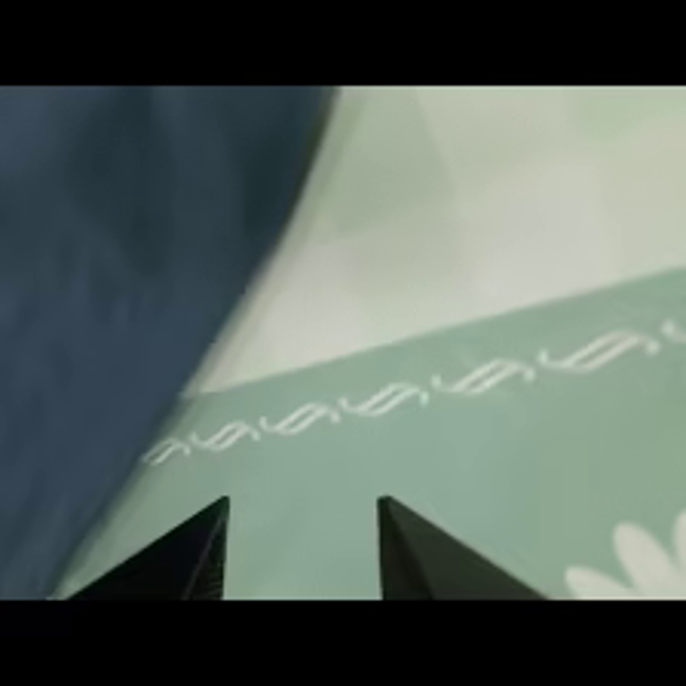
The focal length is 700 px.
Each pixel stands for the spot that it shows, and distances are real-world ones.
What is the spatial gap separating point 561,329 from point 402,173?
0.232 feet

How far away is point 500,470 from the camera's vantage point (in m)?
0.237

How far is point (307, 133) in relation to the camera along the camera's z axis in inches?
9.20

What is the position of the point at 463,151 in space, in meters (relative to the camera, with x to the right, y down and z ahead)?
(0.051, -0.071, 0.216)

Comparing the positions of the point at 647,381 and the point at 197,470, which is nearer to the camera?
the point at 647,381

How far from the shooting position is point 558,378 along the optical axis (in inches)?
8.70

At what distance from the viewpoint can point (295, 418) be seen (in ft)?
0.888

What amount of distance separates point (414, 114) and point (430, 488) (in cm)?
12.6

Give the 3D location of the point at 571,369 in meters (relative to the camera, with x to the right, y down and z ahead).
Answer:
(0.085, -0.004, 0.219)

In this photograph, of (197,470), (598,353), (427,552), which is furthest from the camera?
(197,470)

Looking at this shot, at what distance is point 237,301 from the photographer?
268 mm

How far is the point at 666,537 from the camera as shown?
0.716 ft

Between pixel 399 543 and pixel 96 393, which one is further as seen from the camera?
pixel 96 393

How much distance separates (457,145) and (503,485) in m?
0.112

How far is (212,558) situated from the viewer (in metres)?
0.170

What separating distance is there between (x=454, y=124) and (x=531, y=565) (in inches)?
5.82

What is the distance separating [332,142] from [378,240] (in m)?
0.036

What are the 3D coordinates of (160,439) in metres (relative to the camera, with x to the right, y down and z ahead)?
(-0.060, 0.025, 0.306)

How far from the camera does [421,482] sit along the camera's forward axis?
0.253 m

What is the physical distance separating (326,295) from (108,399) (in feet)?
0.380

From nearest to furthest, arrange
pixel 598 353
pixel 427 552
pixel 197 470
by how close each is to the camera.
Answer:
pixel 427 552
pixel 598 353
pixel 197 470

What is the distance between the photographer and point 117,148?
10.27 inches
